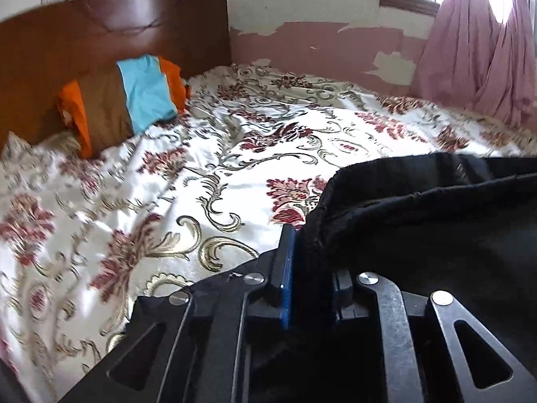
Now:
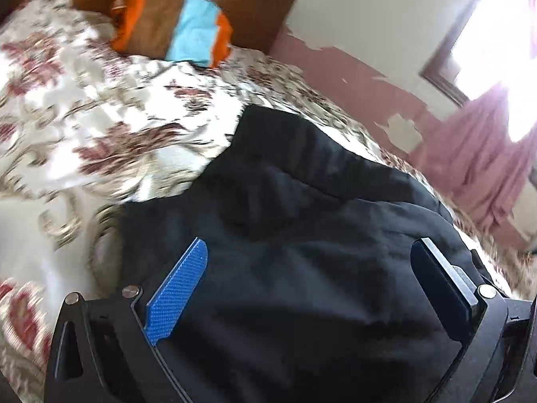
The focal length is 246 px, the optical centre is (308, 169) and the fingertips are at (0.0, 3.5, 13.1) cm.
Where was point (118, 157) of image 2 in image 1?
[123, 272]
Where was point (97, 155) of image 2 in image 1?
[108, 277]
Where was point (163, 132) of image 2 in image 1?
[143, 230]
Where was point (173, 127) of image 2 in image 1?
[149, 222]
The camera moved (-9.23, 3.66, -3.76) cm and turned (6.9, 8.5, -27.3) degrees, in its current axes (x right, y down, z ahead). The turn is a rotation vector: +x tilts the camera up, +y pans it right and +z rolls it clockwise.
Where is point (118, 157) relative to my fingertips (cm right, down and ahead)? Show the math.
Same point in image 1: (123, 272)
Lens distortion: too large to triangulate
Depth ≈ 21.3 cm
Right of the camera ≈ -21.1 cm
Down from the camera ≈ -1.3 cm
Offset = (right, down, depth) - fingertips = (-21.1, -1.3, 21.3) - (0.0, 3.5, 13.1) = (-21.1, -4.8, 8.2) cm
Would closing now pinch that exact spot? no
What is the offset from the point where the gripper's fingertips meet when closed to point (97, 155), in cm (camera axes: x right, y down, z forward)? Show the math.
Same point in image 1: (108, 277)
Lens distortion: too large to triangulate
Depth ≈ 20.0 cm
Right of the camera ≈ -23.8 cm
Down from the camera ≈ -1.6 cm
Offset = (right, down, depth) - fingertips = (-23.8, -1.6, 20.0) - (0.0, 3.5, 13.1) = (-23.8, -5.1, 6.9) cm
Would closing now pinch that exact spot? no
